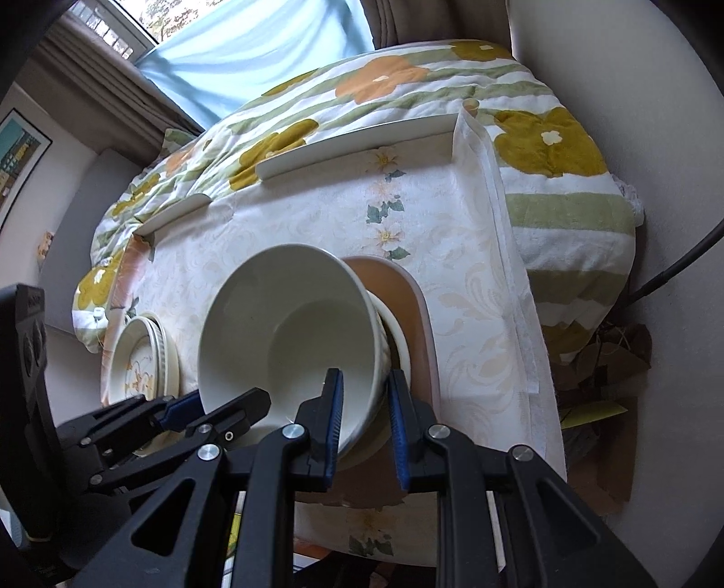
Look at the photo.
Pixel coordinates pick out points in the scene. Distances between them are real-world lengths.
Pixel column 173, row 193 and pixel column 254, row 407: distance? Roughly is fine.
42 in.
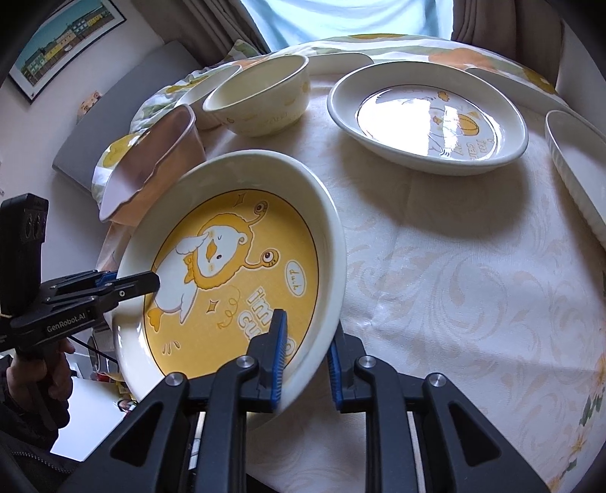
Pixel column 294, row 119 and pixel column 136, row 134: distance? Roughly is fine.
36 in.
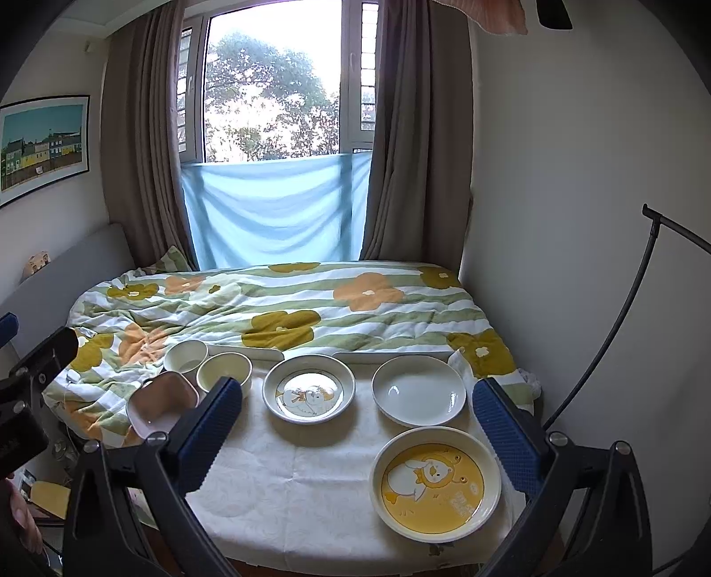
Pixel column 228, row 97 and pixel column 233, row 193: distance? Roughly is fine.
25 in.
